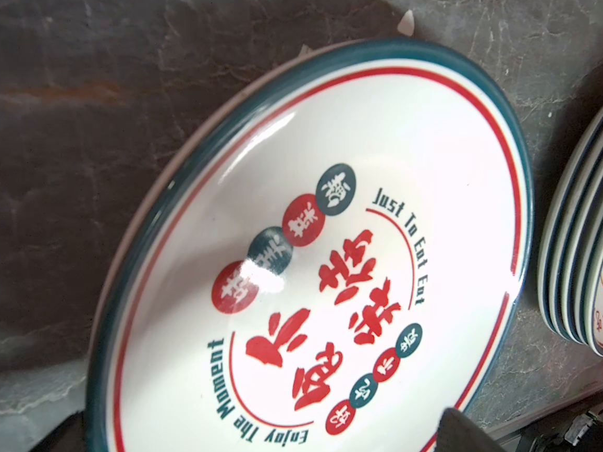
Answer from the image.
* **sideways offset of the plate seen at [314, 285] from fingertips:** right 0.022 m
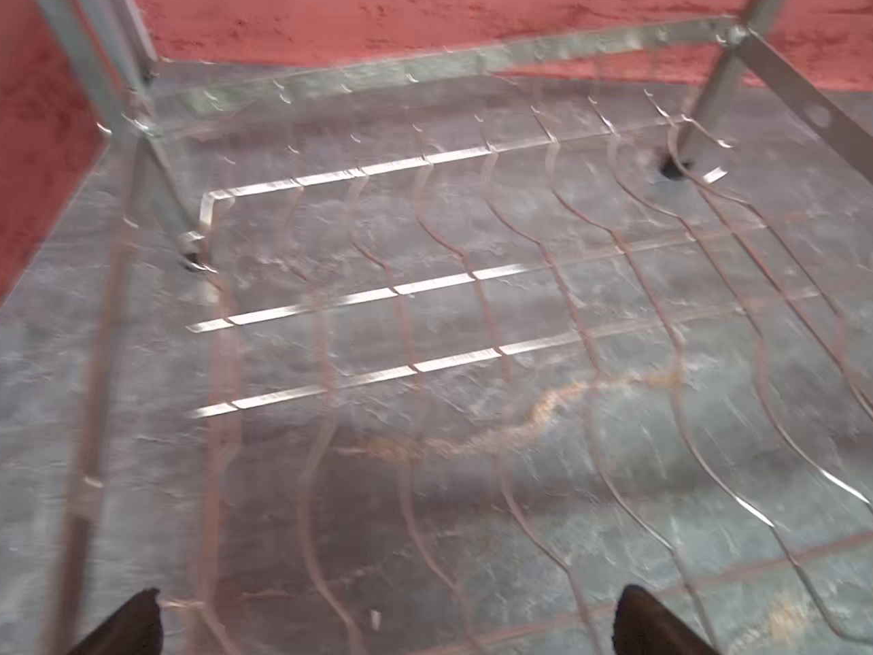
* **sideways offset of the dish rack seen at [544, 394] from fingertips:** right 0.079 m
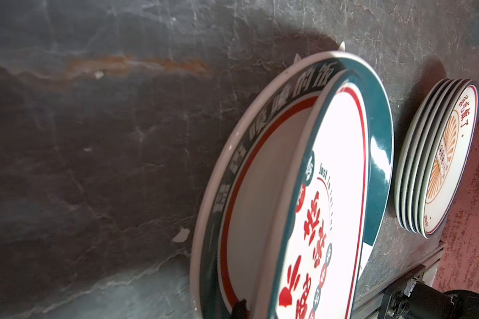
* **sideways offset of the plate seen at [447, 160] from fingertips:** right 0.272 m
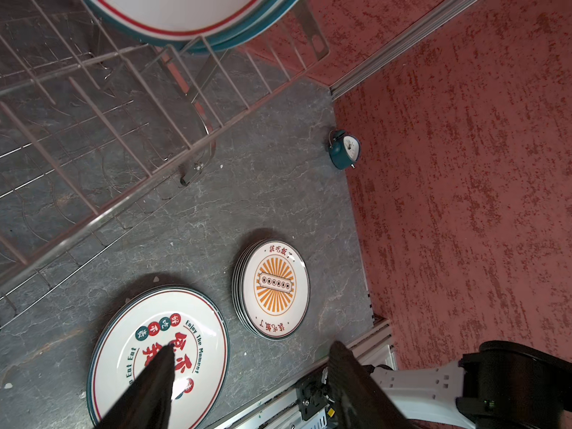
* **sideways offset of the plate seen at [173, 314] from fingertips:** left 0.120 m
